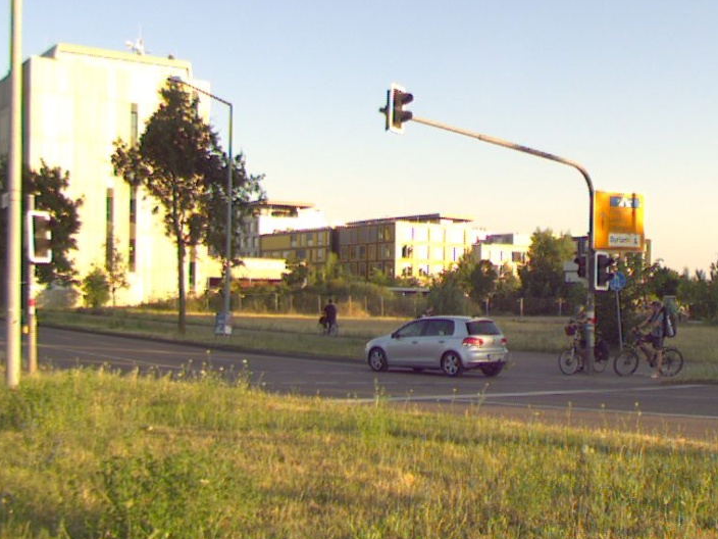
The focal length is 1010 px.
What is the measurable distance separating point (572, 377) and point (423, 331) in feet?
13.4

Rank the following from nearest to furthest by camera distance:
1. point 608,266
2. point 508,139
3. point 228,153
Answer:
point 508,139 → point 608,266 → point 228,153

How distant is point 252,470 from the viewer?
797cm

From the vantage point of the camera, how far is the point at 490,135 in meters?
23.8

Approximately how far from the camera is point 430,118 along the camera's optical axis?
74.8ft

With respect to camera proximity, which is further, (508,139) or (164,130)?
(164,130)

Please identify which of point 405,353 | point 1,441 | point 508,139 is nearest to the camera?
point 1,441

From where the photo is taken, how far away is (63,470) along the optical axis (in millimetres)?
7801

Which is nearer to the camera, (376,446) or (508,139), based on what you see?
(376,446)

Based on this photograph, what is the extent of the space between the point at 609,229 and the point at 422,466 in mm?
18773

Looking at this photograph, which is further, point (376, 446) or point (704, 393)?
point (704, 393)

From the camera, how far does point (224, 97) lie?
4241 cm

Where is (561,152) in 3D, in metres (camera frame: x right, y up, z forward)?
(5.15, 2.84, 25.27)

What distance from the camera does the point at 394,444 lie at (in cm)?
916

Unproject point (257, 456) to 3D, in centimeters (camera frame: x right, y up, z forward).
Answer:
(-83, -152, 861)

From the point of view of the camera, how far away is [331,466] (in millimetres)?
8212

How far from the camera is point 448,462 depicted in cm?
810

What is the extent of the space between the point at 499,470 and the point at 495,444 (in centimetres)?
150

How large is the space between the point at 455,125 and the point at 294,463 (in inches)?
627

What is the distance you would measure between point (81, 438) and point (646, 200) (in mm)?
20234

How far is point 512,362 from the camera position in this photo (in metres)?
29.0

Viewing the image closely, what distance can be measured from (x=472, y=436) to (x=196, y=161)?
123 feet

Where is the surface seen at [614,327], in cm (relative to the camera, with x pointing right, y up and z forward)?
(851, -184, 3291)
